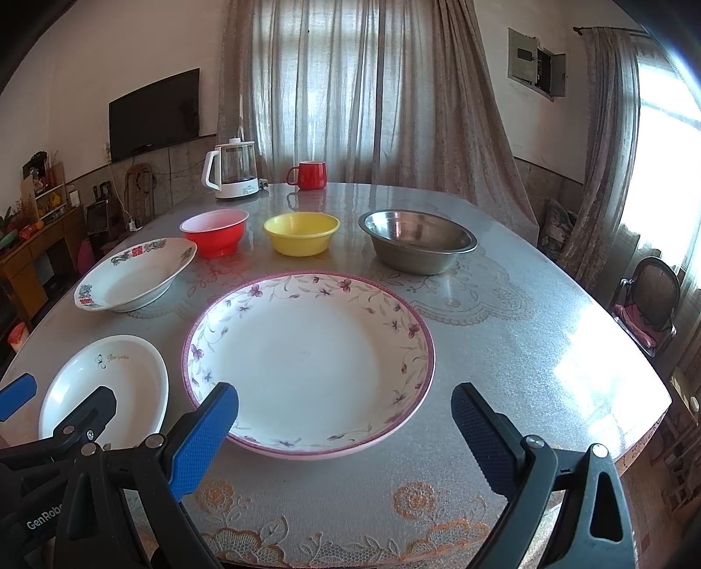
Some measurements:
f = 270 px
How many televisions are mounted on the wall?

There is one television mounted on the wall.

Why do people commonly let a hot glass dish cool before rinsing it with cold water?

A sudden change in temperature can cause the glass to crack.

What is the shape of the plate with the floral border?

It is round.

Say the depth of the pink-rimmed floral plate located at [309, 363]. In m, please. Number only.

0.222

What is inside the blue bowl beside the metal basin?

The bowl is yellow, and it is empty.

